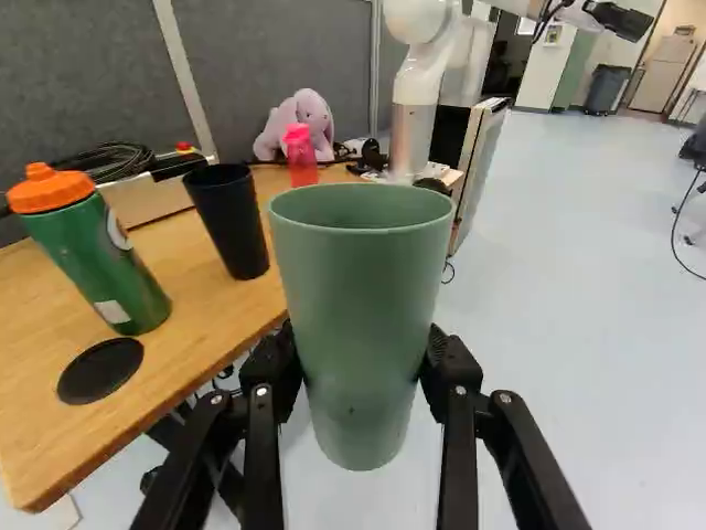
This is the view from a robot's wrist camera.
Stitching this image onto the right end of a panorama, would the black cup sit nearer the stitch line than the far edge?
Yes
If someone blew on the black cup from the side facing the middle of the photo, which way would it drift in the image, left or right?
Left
A time-of-flight sensor at the camera times light round trips. Which gives the shorter round trip: the black cup or the pink bottle at (300, 149)?
The black cup
Suppose we store range-from-camera for the lilac plush and the black cup. Which gets the maximum of the two ranges, the lilac plush or the black cup?
The lilac plush
